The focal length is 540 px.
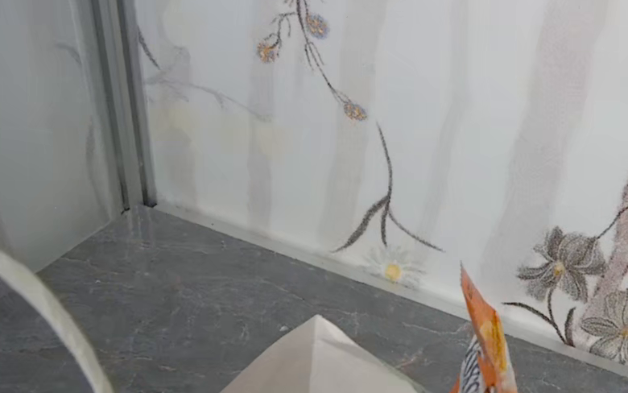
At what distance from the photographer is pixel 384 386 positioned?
216mm

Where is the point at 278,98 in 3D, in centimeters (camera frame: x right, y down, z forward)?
(-2.9, -9.6, 63.0)

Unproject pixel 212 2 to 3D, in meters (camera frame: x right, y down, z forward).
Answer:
(-0.088, -0.177, 0.614)

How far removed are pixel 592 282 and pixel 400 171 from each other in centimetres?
24.2

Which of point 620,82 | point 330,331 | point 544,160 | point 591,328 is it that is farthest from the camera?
point 591,328

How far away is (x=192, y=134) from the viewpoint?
700 mm

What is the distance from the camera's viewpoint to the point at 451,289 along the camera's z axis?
633 mm

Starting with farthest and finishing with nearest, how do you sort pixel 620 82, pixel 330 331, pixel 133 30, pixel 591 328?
pixel 133 30, pixel 591 328, pixel 620 82, pixel 330 331

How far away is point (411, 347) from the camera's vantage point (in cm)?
55.8

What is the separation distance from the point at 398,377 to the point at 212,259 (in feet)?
1.518

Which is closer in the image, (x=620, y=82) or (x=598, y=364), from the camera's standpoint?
(x=620, y=82)

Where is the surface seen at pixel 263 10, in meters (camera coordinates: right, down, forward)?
(-0.040, -0.168, 0.592)

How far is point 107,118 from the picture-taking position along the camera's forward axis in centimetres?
69.4

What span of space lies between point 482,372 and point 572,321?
524 millimetres

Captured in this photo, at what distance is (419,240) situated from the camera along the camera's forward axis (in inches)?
24.65

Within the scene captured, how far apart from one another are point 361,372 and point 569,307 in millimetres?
442

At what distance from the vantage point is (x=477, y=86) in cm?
52.0

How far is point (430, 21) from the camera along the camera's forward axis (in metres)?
0.517

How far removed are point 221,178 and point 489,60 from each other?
13.69 inches

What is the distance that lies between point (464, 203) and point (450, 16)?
0.182m

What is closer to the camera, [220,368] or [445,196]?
[220,368]

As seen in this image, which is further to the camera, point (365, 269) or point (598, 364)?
point (365, 269)

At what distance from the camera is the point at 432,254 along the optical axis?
0.626 m
